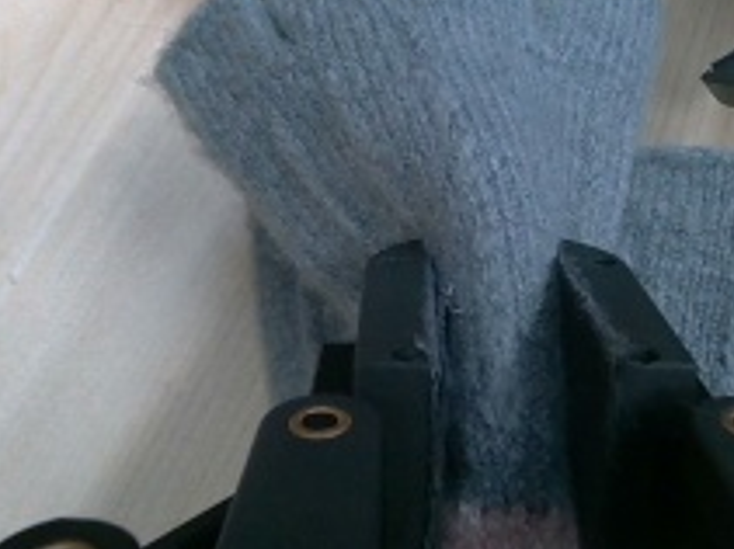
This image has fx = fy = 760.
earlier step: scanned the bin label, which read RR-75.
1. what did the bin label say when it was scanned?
the bin label read RR-75.
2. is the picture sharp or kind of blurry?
it's kind of blurry, with soft detail throughout.
3. Hey, which is nearer the camera, pixel <624, 46> or pixel <429, 345>?
Pixel <429, 345>.
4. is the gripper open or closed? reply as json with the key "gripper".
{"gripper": "open"}
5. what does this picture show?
a black gripper with its two jaws on either side of some grey ribbed knit fabric, on a pale wood-look surface.
